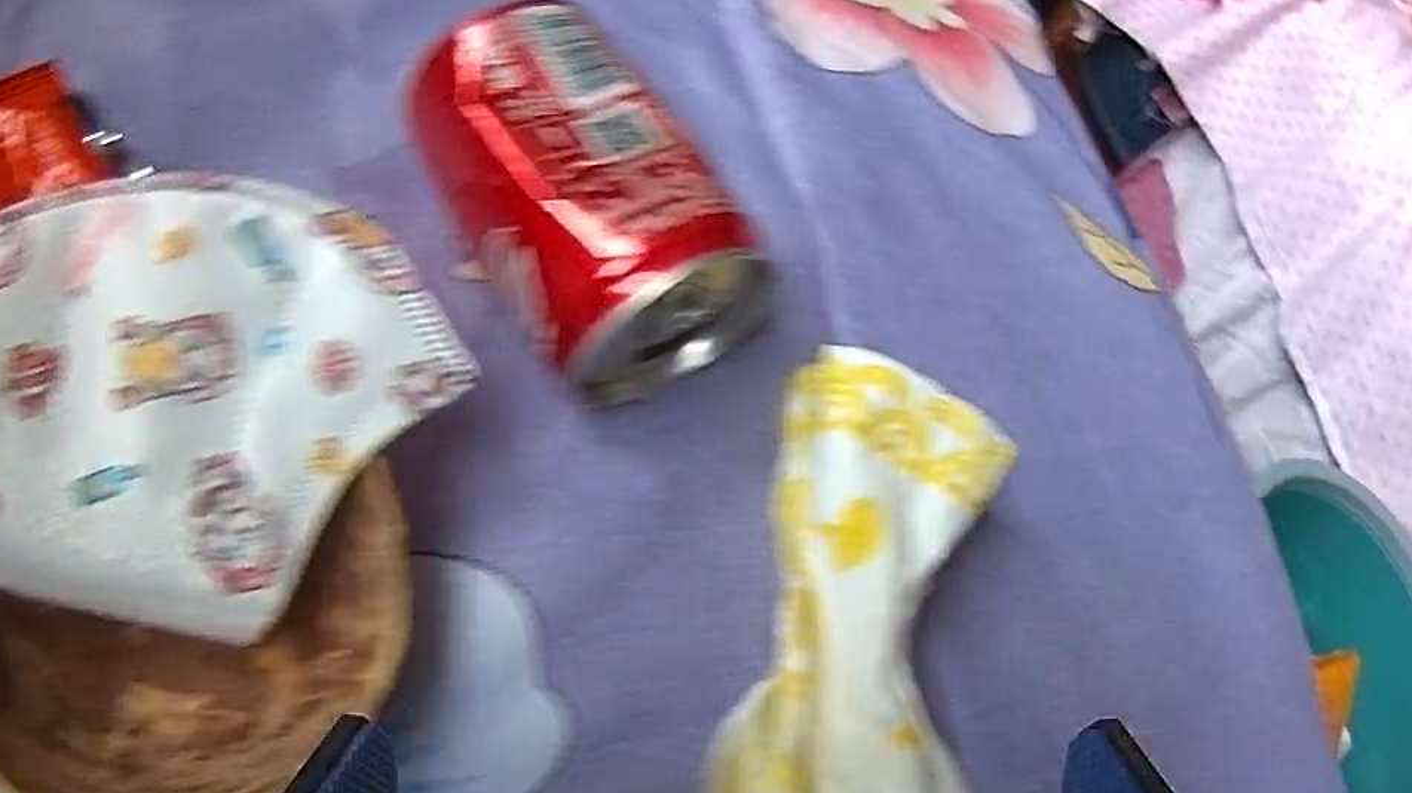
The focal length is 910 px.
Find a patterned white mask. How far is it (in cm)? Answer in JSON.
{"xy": [171, 401], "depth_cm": 14.5}
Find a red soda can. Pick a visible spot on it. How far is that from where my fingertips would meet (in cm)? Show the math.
Where the fingertips would meet: at (720, 729), depth ≈ 13.1 cm
Red soda can: at (587, 193), depth ≈ 18.1 cm
Forward = object depth − fingertip depth = 18.1 − 13.1 = 5.0 cm
Right of the fingertips ≈ -2.8 cm
Down from the fingertips ≈ -9.6 cm
Total distance = √(forward² + right² + down²) = √(5.0² + (-2.8)² + (-9.6)²) = 11.2 cm
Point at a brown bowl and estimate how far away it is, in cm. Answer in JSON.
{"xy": [156, 698], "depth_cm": 15.2}
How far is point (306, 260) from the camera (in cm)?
16.1
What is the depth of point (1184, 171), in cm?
62.2
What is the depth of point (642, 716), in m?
0.19
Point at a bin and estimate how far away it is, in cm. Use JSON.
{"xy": [1388, 654], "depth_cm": 42.1}
